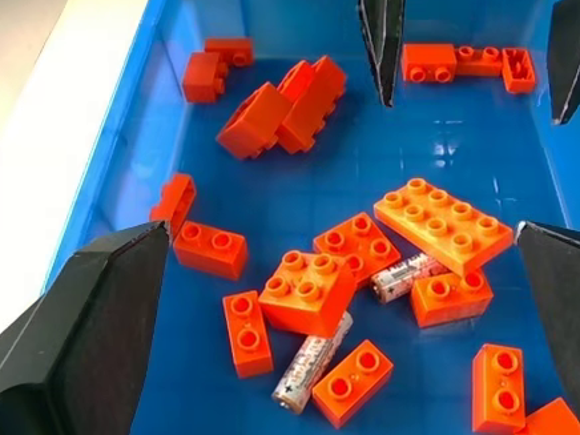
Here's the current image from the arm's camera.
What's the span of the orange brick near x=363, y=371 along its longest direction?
3.1 cm.
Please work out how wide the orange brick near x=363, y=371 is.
1.7 cm.
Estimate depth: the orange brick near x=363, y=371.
19.6 cm.
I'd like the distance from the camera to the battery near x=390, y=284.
22.4 cm.
